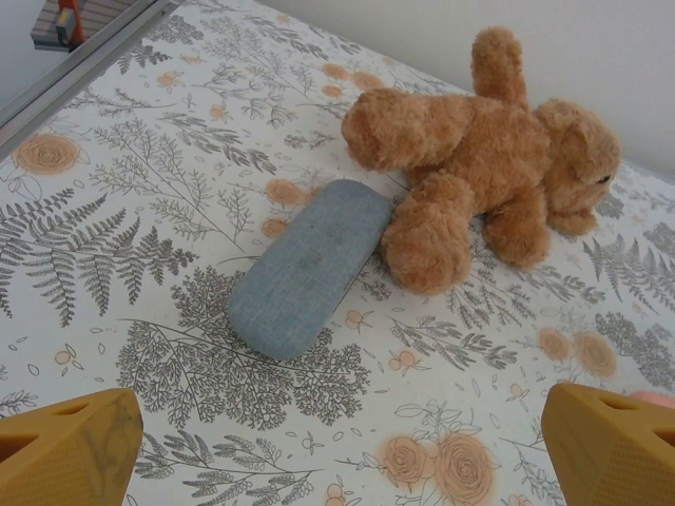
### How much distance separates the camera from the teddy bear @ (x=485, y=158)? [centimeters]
35.0 cm

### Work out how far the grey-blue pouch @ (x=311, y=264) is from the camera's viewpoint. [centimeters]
27.7 cm

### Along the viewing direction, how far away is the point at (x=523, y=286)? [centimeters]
37.6 cm

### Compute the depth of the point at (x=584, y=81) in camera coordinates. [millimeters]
555 mm

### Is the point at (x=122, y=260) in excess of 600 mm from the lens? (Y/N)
N

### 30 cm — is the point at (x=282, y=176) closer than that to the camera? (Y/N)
N

